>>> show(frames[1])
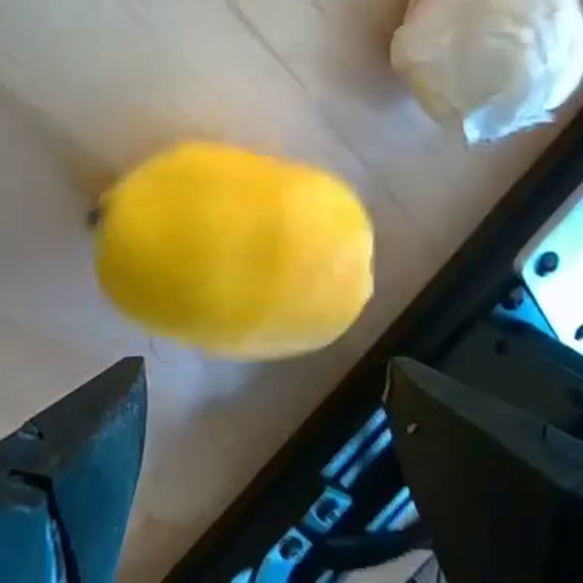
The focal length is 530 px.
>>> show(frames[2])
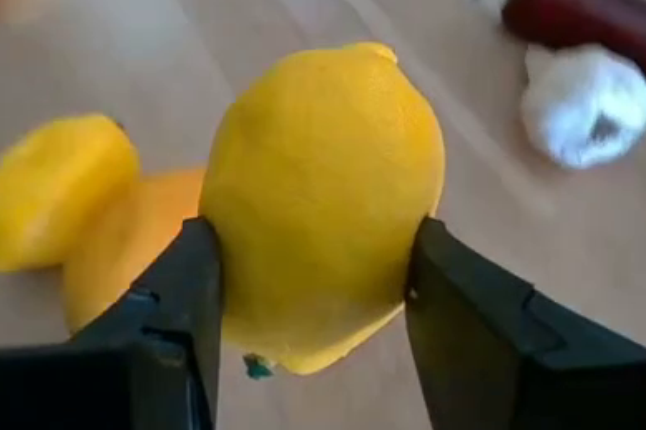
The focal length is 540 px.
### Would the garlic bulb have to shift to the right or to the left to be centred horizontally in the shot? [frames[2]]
Left

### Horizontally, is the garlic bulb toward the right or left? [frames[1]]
Right

